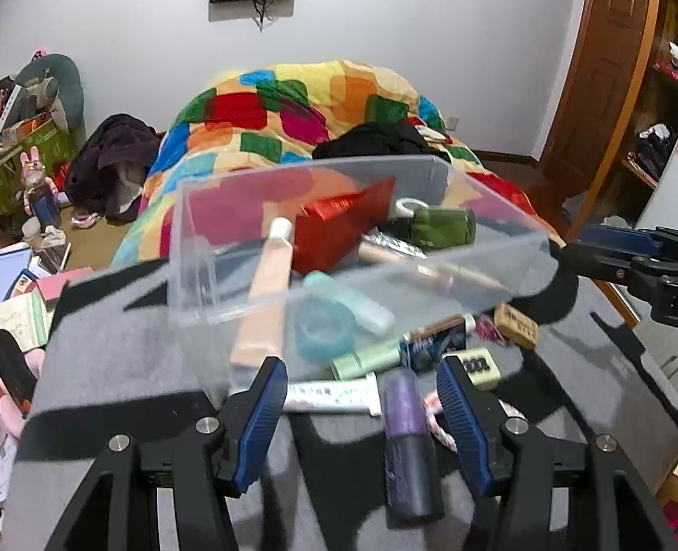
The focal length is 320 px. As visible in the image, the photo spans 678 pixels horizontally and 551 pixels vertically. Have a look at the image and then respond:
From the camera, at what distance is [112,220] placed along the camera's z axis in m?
0.735

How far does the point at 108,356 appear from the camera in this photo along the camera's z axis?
0.177 meters

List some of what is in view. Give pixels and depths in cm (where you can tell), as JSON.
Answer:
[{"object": "white eraser", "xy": [479, 365], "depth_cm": 17.9}, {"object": "white tube", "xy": [331, 396], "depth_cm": 16.8}, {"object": "pale green tube", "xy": [368, 362], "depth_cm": 18.4}, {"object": "beige tube", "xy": [263, 289]}, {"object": "blue box", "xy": [433, 344], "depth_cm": 19.1}, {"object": "clear plastic bin", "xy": [310, 180]}]

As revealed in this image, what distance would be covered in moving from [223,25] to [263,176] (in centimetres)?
151.8

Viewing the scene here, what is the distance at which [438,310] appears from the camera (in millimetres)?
205

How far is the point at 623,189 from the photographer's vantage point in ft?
3.506

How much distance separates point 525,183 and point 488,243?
217.6 cm

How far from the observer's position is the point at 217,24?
43.80 inches

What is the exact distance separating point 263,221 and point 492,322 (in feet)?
0.708

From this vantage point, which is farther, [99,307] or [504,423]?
[99,307]

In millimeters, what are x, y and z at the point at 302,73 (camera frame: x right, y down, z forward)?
(-110, -560, 757)

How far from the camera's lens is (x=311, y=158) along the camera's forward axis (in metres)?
0.728

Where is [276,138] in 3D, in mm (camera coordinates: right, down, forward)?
(-151, -321, 696)

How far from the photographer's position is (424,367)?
191 millimetres

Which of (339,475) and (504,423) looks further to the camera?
(339,475)

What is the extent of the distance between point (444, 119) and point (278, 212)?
194.6cm

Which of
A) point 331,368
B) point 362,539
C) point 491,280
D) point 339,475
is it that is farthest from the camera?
point 491,280

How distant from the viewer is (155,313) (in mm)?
207
